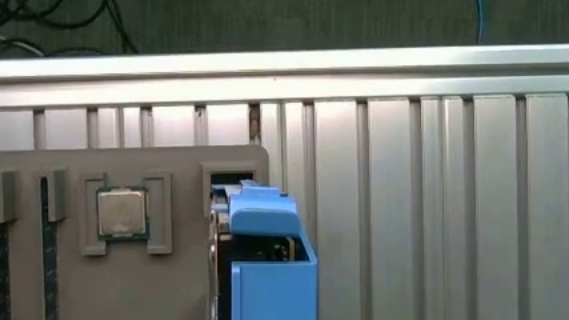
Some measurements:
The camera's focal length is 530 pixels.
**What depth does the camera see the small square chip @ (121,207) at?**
roughly 0.372 meters

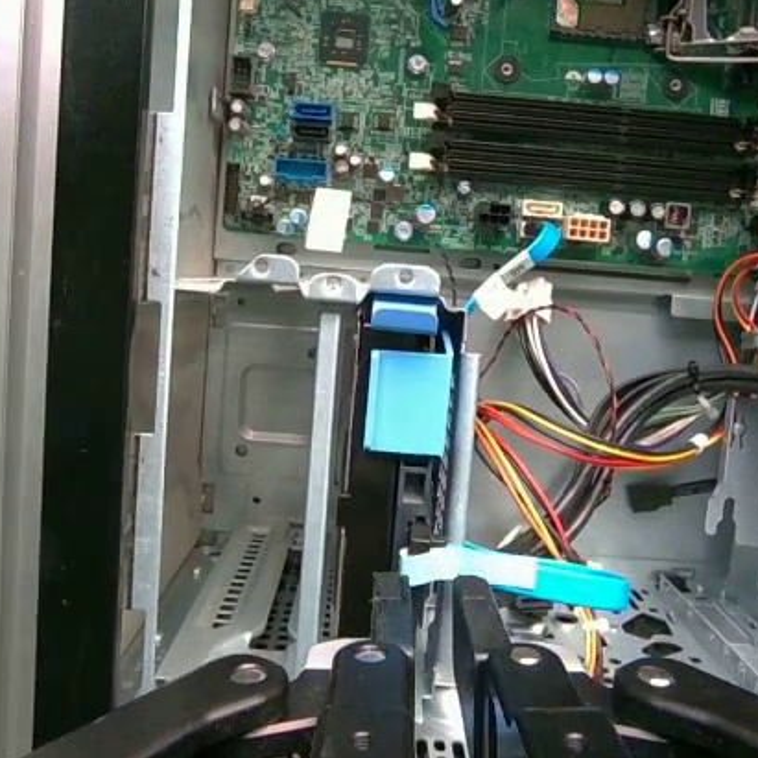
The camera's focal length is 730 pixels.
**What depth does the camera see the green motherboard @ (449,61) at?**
roughly 0.318 meters

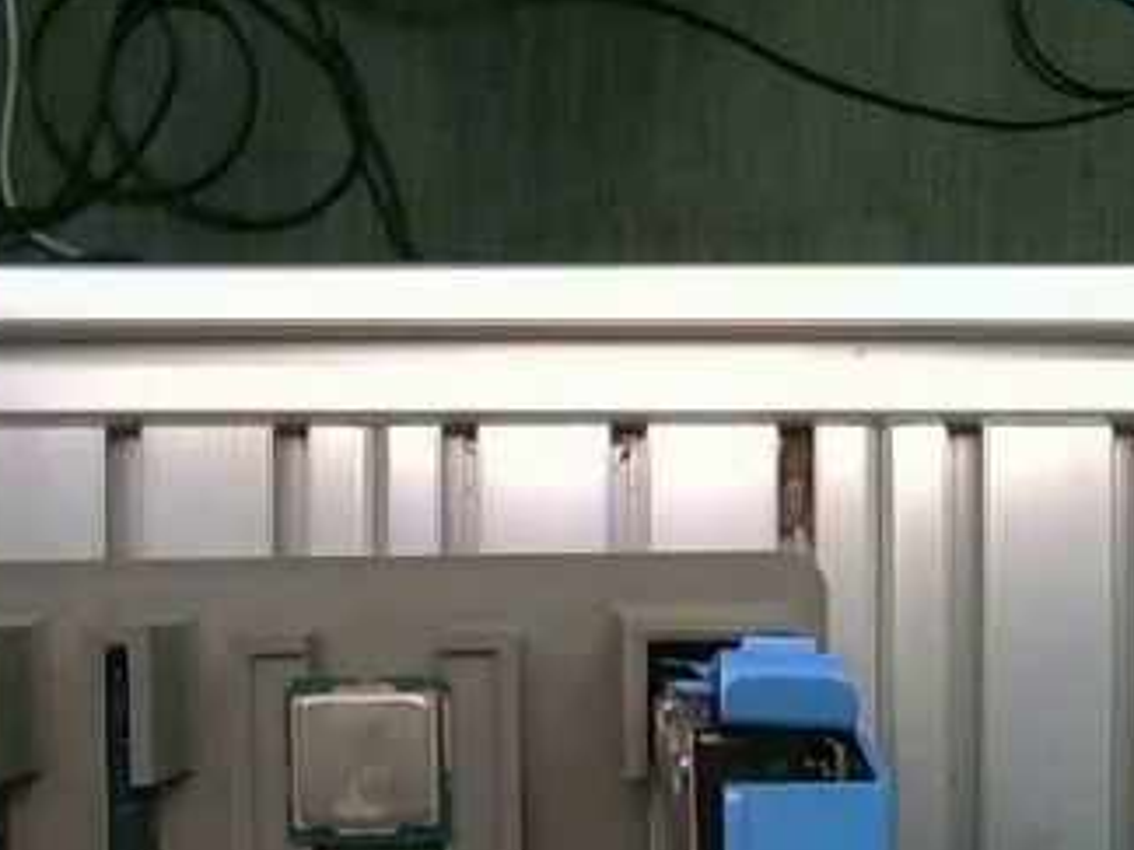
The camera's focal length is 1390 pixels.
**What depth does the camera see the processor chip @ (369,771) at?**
roughly 0.309 meters

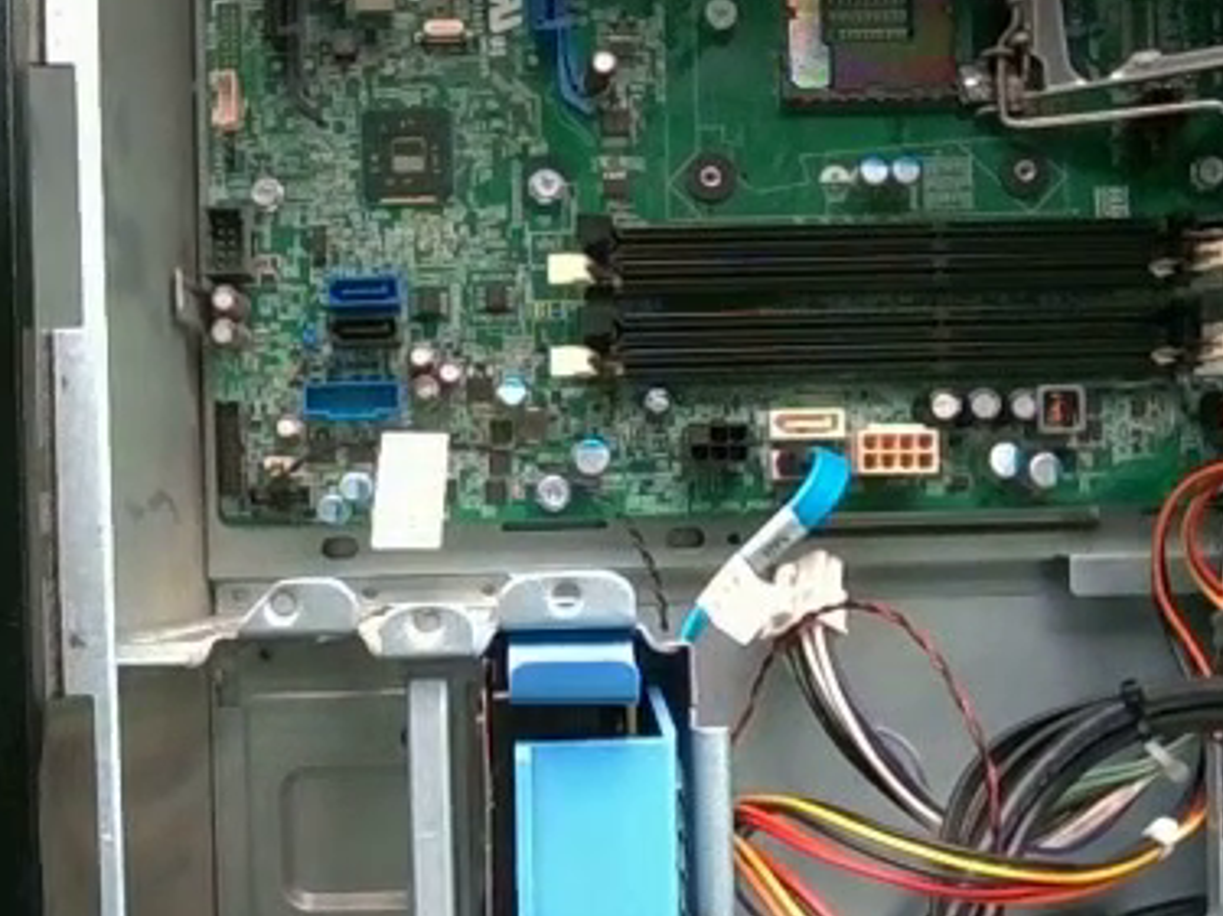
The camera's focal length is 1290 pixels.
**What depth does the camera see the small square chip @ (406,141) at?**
roughly 0.306 meters

